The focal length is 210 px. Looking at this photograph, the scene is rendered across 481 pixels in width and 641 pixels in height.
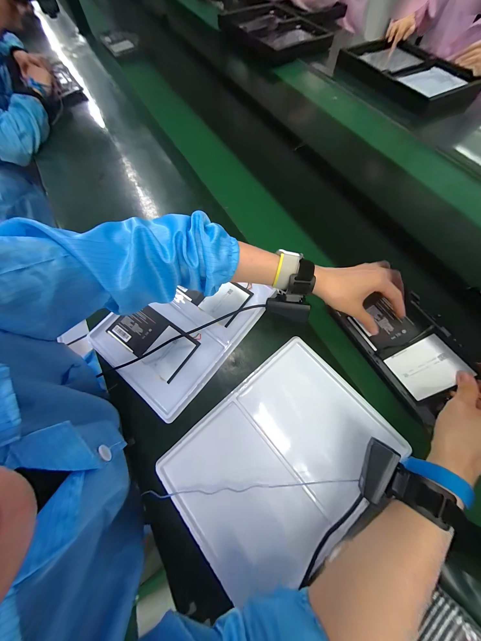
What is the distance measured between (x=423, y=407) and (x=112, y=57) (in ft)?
5.307

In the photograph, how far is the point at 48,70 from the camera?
2.393 ft

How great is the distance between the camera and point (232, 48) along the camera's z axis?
2.979 ft

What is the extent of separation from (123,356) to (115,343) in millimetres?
36

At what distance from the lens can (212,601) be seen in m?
0.268

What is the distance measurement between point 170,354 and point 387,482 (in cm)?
36.7

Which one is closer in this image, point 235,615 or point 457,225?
point 235,615

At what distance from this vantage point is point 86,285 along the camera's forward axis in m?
0.223

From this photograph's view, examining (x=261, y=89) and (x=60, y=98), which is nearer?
(x=60, y=98)

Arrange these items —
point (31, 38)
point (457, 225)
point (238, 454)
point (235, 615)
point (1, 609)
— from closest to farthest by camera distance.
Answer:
point (1, 609) → point (235, 615) → point (238, 454) → point (457, 225) → point (31, 38)

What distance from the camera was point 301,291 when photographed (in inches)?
11.37

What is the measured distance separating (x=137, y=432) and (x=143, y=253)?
0.969 feet

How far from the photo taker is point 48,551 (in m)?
0.147

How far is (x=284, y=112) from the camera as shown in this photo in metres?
0.993

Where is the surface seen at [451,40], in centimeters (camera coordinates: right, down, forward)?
(79.2, -105.4, 77.6)

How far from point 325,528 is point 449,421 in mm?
217

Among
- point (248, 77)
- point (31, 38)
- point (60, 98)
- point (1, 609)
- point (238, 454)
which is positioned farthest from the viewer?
point (31, 38)

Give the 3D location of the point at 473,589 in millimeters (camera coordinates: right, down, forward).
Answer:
(296, 341, 262)

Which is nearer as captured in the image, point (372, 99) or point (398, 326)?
point (398, 326)

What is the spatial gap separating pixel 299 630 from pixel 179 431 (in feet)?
0.814

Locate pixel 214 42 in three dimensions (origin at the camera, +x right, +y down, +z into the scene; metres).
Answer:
(-0.121, -1.313, 0.975)

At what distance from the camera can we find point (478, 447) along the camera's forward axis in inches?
9.15

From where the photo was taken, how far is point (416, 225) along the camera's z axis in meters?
0.769
